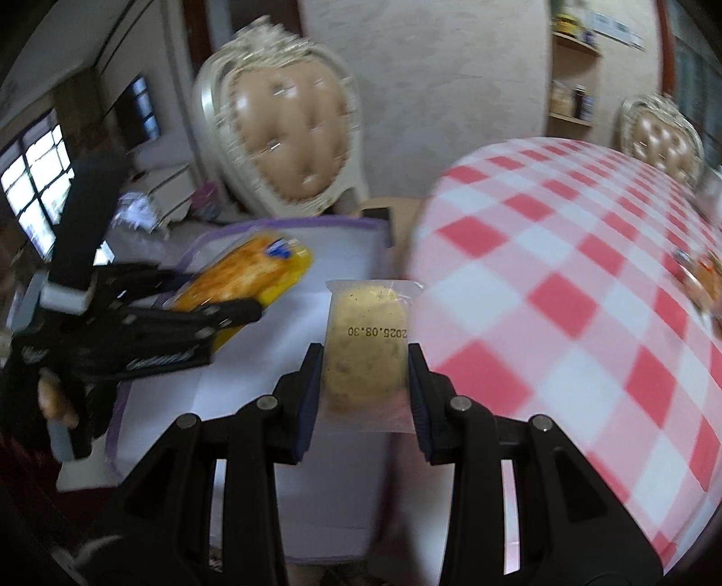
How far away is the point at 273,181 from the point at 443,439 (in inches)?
25.24

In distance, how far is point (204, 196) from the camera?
186.0 centimetres

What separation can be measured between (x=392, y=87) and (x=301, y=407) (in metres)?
1.15

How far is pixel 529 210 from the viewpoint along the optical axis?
0.957 ft

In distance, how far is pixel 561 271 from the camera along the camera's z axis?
0.708 feet

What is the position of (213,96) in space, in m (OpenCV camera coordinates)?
(-0.293, -0.364, 0.390)

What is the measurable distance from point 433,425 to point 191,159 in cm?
262.0

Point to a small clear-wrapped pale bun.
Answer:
(365, 352)

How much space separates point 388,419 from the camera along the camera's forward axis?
0.380 ft

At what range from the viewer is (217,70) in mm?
386

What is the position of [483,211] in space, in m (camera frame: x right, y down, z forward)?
(0.139, -0.084, 0.294)

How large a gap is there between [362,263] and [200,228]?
2.09m

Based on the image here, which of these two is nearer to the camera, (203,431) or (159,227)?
(203,431)

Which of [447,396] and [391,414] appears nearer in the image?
[447,396]

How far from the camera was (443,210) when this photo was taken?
0.976 feet

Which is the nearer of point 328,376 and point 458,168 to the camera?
point 328,376

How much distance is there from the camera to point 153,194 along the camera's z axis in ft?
5.38

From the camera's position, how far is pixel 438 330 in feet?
0.63
